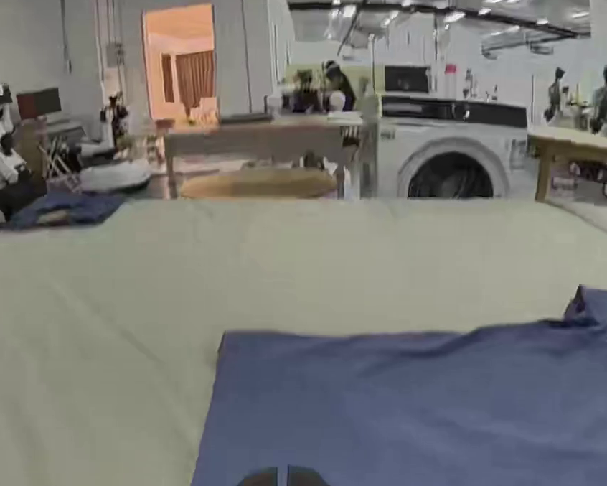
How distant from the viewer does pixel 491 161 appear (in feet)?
4.723

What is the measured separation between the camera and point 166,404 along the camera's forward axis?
1.129ft

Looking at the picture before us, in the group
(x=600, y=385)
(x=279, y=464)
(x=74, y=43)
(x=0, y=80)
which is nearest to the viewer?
(x=279, y=464)

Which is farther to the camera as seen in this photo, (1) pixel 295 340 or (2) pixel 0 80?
(2) pixel 0 80

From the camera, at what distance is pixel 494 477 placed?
0.864 feet

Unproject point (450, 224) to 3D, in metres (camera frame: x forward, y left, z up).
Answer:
(0.863, -0.321, 0.045)

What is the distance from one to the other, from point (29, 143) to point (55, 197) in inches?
146.72

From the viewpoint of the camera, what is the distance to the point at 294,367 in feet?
1.298

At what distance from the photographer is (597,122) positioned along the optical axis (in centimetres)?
447.9

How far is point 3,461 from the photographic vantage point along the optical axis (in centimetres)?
25.4

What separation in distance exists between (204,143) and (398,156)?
29.55 inches

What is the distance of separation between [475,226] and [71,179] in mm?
4140

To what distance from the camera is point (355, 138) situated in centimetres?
169.8

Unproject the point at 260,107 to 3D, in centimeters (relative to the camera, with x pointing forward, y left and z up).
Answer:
(611.7, 63.3, 210.8)

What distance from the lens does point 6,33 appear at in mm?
3927

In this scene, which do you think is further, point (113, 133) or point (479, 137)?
point (113, 133)

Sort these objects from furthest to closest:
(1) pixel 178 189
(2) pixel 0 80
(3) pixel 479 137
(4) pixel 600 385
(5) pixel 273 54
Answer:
1. (5) pixel 273 54
2. (2) pixel 0 80
3. (1) pixel 178 189
4. (3) pixel 479 137
5. (4) pixel 600 385

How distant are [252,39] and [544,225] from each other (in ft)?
19.248

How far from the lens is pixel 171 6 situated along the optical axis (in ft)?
17.884

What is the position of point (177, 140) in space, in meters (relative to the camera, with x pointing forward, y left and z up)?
(1.578, 0.501, 0.424)

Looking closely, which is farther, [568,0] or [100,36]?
[568,0]

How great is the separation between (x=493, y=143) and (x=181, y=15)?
6015 millimetres

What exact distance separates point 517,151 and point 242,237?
1182 mm
